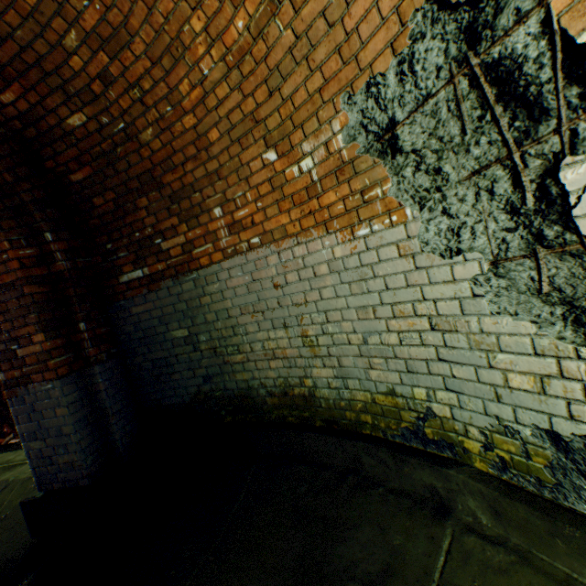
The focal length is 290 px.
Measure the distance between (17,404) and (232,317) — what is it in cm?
232

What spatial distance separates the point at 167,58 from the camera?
217cm

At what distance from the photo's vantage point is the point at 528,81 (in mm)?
1058

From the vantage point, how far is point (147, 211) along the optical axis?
9.76ft

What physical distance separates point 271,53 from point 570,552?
3.02 meters

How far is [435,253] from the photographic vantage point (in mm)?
1561

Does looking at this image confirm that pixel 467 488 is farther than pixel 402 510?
No

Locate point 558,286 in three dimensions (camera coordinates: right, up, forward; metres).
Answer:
(1.05, 0.03, 1.16)

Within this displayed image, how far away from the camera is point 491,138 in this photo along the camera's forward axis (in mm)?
1205

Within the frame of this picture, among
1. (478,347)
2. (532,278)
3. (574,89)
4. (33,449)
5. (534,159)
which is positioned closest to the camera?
(574,89)

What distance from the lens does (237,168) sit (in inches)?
95.1

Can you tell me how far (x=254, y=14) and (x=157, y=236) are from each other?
204 cm

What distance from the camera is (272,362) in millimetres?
2750

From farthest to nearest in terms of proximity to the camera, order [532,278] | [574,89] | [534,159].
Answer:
[532,278], [534,159], [574,89]

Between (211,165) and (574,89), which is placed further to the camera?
(211,165)

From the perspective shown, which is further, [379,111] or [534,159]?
[379,111]

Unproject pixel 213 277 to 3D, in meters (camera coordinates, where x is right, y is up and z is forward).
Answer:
(-0.78, 0.15, 2.88)

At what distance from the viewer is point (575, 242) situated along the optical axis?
1077 mm

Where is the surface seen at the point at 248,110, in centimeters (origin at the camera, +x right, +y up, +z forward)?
(-33, 134, 215)

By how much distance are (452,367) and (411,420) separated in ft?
1.80

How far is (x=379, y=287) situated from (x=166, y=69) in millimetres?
2290

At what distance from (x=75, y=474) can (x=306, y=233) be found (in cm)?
326

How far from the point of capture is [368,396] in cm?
220
